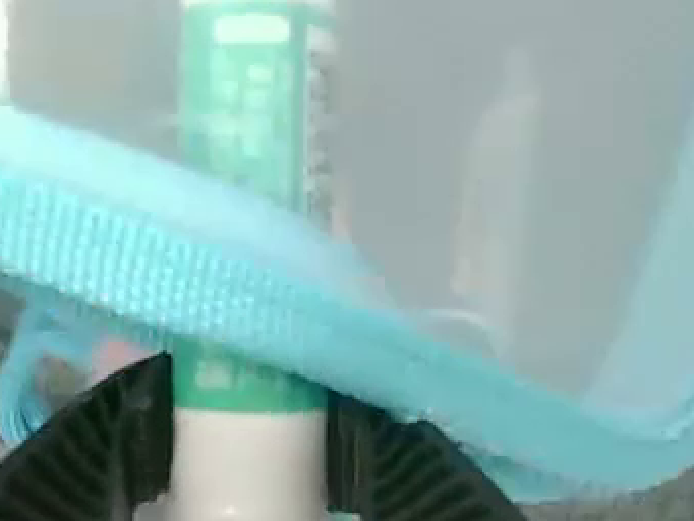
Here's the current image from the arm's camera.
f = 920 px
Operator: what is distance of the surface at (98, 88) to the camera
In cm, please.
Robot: 19.1
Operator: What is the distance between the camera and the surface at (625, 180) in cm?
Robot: 21.7
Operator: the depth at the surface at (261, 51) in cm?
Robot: 10.9
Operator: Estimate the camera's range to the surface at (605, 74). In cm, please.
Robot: 21.0
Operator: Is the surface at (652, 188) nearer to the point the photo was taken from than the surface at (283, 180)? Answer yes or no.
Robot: No.
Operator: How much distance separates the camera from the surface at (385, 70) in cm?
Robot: 20.5
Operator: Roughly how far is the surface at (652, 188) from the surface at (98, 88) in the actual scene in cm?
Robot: 12.8
